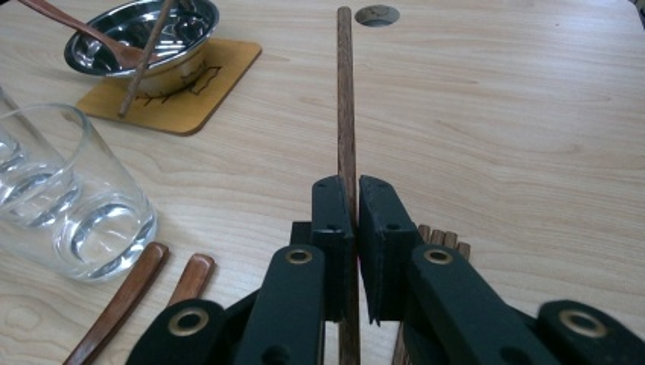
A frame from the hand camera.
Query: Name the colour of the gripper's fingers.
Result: Black
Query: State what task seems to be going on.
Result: The gripper seems to be picking up or placing a dark wooden chopstick on a table with tableware.
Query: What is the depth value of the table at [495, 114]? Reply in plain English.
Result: Approximately 0.258 m.
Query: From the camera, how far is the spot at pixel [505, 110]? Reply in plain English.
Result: The spot at pixel [505, 110] sits about 0.260 m away.
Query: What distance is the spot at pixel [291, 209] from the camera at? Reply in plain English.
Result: It's roughly 0.223 m from the lens.
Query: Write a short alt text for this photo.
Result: A robot gripper's view of a wooden table with chopsticks, clear glasses, and a metal bowl on a yellow-brown mat.
